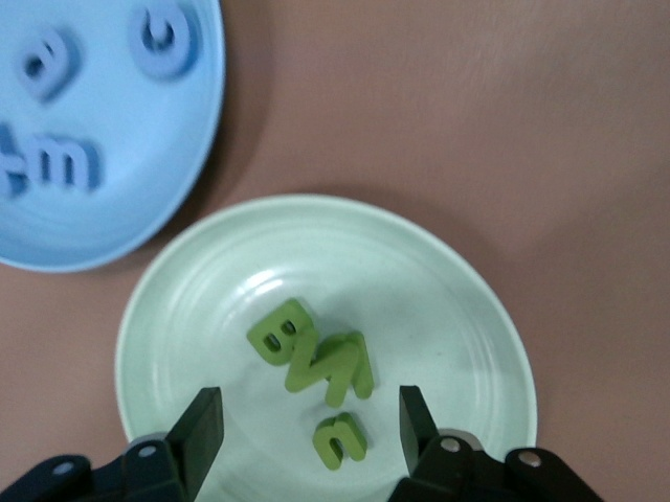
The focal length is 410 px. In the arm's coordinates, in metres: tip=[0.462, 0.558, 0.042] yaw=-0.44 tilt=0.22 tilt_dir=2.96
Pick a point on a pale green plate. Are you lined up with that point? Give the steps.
Pale green plate: at (369, 272)
Going straight down, the gripper lands at: (325, 371)
Error right in the image ~ 0.019 m
Error up in the image ~ 0.044 m
Image right, in the arm's axes = (cos(yaw), sin(yaw)) = (cos(-0.44), sin(-0.44)) = (0.905, -0.426)
Image up, in the arm's axes = (-sin(yaw), cos(yaw)) = (0.426, 0.905)
Move = error right * image right + error up * image up = 0.019 * (0.905, -0.426) + 0.044 * (0.426, 0.905) = (0.036, 0.032) m
Goal = tip + move = (0.462, 0.558) + (0.036, 0.032) = (0.498, 0.590) m
Distance to move = sqrt(0.036**2 + 0.032**2) = 0.048 m
Lined up (within 0.02 m)? 0.048 >= 0.02, so no
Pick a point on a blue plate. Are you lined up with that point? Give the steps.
Blue plate: at (89, 98)
Going straight down, the gripper lands at: (325, 371)
Error right in the image ~ -0.121 m
Error up in the image ~ 0.131 m
Image right, in the arm's axes = (cos(yaw), sin(yaw)) = (cos(-0.44), sin(-0.44)) = (0.905, -0.426)
Image up, in the arm's axes = (-sin(yaw), cos(yaw)) = (0.426, 0.905)
Move = error right * image right + error up * image up = -0.121 * (0.905, -0.426) + 0.131 * (0.426, 0.905) = (-0.054, 0.170) m
Goal = tip + move = (0.462, 0.558) + (-0.054, 0.170) = (0.408, 0.728) m
Distance to move = sqrt((-0.054)**2 + 0.170**2) = 0.178 m
Lined up (within 0.02 m)? 0.178 >= 0.02, so no
